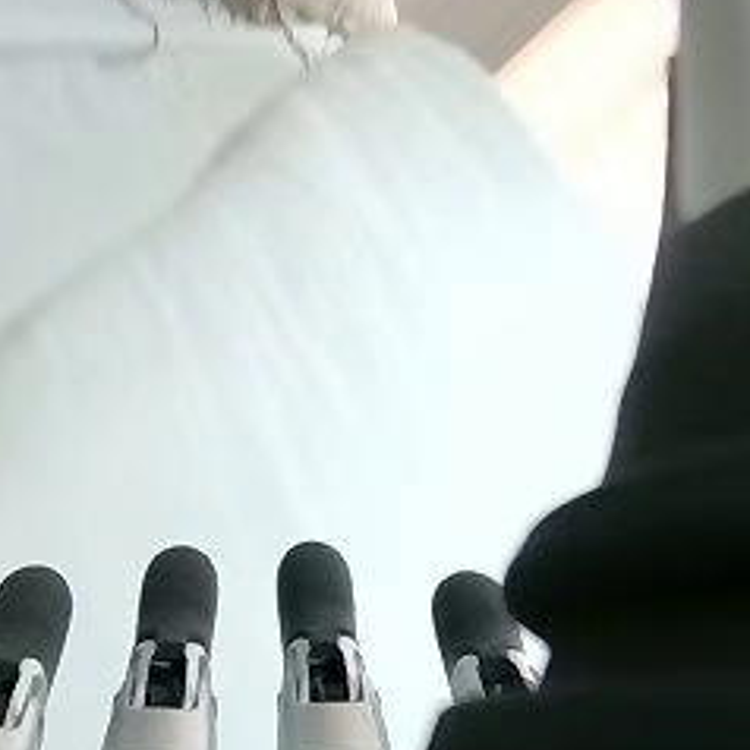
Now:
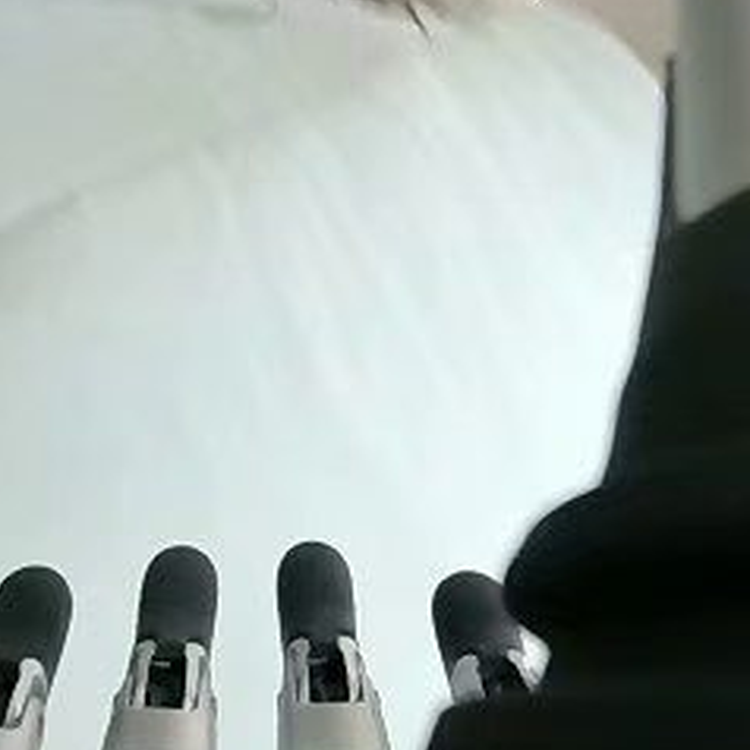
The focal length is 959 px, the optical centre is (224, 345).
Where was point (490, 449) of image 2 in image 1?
[435, 538]
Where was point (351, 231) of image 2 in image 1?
[287, 324]
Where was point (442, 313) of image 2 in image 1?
[377, 399]
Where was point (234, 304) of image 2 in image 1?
[198, 428]
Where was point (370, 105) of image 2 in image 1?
[281, 173]
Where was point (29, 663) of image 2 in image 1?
on the gripper
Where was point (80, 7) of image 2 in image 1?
out of view
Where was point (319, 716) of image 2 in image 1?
on the gripper
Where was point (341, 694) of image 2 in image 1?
on the gripper
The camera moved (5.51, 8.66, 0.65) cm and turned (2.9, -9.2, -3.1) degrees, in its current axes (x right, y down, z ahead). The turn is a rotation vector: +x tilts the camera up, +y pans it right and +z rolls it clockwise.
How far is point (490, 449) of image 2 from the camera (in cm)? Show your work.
In image 1: (435, 538)
Lens distortion: small
With the camera's turn undone = (435, 538) rotated by (-2.9, 9.2, 3.1) degrees = (594, 616)
Shift in y = 616 − 449 = 167 px
Pixels from centre = 616 − 345 = 271 px
Depth = (focal length × move down − pixels from centre × move ahead) ÷ shift = (959 × 8.66 − 271 × 0.65) ÷ 167 = (8304.94 − 176.15) ÷ 167 = 8128.79 ÷ 167 = 48.7 cm
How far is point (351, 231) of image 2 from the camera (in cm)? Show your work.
In image 1: (287, 324)
Lens distortion: small
With the camera's turn undone = (287, 324) rotated by (-2.9, 9.2, 3.1) degrees = (444, 380)
Shift in y = 380 − 231 = 149 px
Pixels from centre = 380 − 345 = 35 px
Depth = (focal length × move down − pixels from centre × move ahead) ÷ shift = (959 × 8.66 − 35 × 0.65) ÷ 149 = (8304.94 − 22.75) ÷ 149 = 8282.19 ÷ 149 = 55.6 cm
